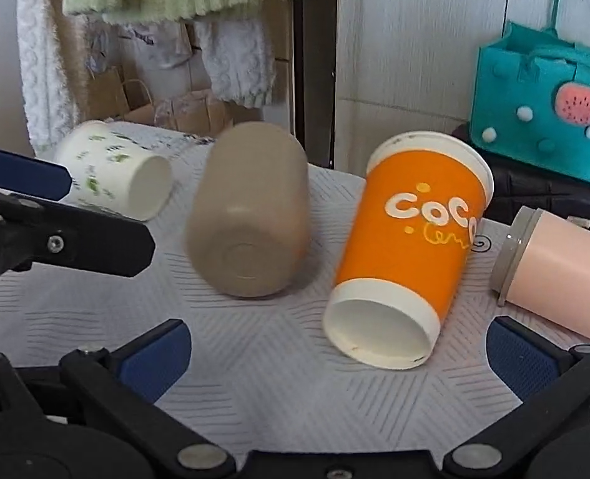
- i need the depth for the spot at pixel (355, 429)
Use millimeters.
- 216 millimeters.
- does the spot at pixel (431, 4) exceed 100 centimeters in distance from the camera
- No.
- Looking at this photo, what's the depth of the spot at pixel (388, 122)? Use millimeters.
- 993 millimeters.
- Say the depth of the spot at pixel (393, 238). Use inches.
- 9.2 inches.
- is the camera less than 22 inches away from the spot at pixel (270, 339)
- Yes.
